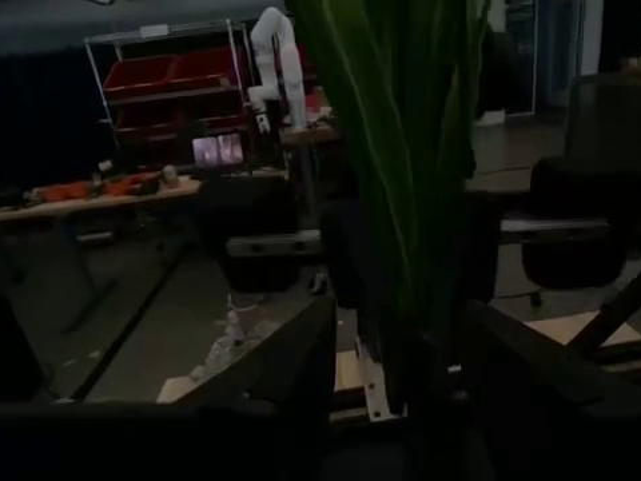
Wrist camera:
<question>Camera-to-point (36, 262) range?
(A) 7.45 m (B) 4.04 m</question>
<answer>(B) 4.04 m</answer>
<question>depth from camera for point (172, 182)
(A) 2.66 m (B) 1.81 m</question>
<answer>(A) 2.66 m</answer>
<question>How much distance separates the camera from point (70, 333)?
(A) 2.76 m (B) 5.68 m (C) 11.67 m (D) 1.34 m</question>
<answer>(A) 2.76 m</answer>
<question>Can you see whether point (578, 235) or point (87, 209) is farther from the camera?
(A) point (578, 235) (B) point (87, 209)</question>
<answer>(B) point (87, 209)</answer>
